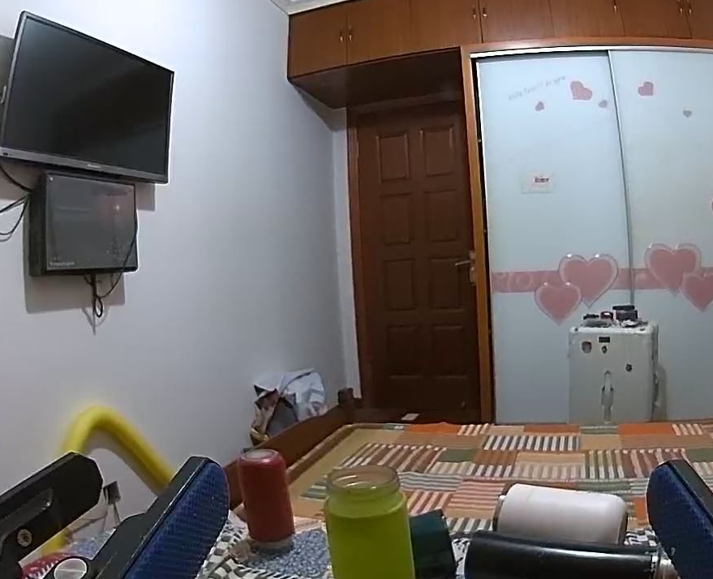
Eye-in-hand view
Question: Depth of point (252, 42) from the viewer?
Options: 0.32 m | 0.62 m | 2.35 m | 1.20 m
Answer: 2.35 m

Question: Can you see whether point (94, 457) or point (315, 336) is farther from the camera?
Options: point (315, 336) | point (94, 457)
Answer: point (315, 336)

Question: What's the z-distance of point (393, 165) from the camera?
Options: 3.19 m | 1.57 m
Answer: 3.19 m

Question: Camera-to-point (304, 386) range?
Options: 3.73 m | 2.32 m
Answer: 2.32 m

